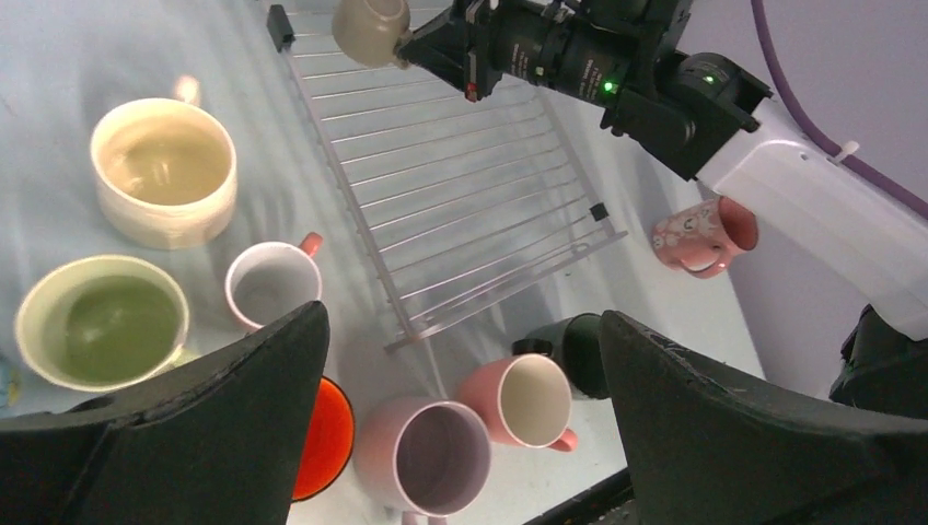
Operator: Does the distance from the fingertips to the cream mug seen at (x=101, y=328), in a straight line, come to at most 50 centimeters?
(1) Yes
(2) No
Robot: 1
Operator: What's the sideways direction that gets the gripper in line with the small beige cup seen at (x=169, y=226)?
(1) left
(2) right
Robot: 1
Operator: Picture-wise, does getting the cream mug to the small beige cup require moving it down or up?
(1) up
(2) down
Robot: 1
